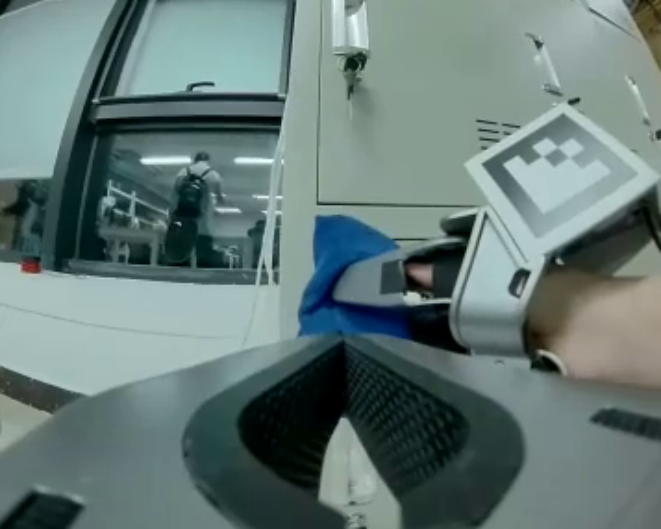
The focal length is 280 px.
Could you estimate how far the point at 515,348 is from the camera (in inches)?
4.11

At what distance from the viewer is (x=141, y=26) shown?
3.037 feet

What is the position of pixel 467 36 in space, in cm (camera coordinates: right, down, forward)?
(18.1, -28.7, 25.9)

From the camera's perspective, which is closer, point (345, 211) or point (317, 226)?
point (317, 226)

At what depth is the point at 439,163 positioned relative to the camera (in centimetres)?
25.4

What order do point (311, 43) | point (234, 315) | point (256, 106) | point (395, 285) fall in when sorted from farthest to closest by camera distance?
point (256, 106)
point (234, 315)
point (311, 43)
point (395, 285)

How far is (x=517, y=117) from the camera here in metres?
0.266

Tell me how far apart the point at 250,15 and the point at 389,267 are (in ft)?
4.915

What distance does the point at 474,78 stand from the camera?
0.851 feet

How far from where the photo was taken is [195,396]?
0.245 feet

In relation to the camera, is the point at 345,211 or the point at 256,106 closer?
the point at 345,211

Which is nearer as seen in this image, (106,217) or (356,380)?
(356,380)

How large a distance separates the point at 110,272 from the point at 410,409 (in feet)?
3.784

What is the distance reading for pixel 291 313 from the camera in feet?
0.787

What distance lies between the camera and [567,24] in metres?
0.285

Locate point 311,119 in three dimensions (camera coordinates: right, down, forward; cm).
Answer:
(-1.9, -13.6, 24.0)

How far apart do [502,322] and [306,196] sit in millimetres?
184

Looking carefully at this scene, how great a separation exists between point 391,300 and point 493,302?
0.058 m

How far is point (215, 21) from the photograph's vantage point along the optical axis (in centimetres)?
96.5

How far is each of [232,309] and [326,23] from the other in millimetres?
619

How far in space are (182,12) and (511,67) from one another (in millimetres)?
1565

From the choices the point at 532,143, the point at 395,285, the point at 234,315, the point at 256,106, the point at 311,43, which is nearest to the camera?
the point at 532,143

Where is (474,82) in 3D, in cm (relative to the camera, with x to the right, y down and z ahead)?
(17.4, -20.8, 26.0)
